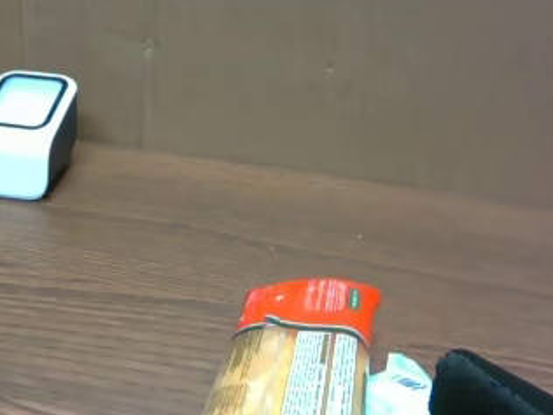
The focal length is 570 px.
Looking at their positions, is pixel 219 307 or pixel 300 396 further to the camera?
pixel 219 307

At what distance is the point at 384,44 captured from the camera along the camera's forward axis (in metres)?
0.587

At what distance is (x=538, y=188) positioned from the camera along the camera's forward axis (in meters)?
0.644

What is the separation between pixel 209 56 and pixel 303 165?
160 mm

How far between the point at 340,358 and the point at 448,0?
0.394 metres

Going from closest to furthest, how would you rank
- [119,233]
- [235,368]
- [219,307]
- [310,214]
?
[235,368] < [219,307] < [119,233] < [310,214]

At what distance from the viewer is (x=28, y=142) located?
0.483m

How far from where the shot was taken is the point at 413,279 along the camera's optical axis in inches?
19.25

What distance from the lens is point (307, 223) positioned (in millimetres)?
546

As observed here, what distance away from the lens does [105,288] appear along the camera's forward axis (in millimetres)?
410

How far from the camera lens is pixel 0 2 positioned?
0.587m

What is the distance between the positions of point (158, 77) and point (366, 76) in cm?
22.2

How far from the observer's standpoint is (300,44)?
59.1 centimetres

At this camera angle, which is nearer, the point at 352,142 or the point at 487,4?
the point at 487,4

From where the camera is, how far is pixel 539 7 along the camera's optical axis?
565 mm

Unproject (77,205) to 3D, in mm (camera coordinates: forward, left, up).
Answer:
(511, 185, 1)

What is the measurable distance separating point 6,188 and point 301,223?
0.279m

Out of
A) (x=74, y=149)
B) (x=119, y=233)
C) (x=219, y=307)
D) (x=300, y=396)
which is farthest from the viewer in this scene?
(x=74, y=149)

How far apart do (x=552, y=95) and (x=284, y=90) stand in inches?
10.02

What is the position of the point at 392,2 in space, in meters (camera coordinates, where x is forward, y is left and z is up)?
(0.569, -0.111, 0.199)

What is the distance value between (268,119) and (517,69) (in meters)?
0.243

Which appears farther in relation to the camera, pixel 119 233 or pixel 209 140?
pixel 209 140

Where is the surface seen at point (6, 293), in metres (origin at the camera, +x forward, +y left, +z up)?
(0.384, 0.193, -0.063)
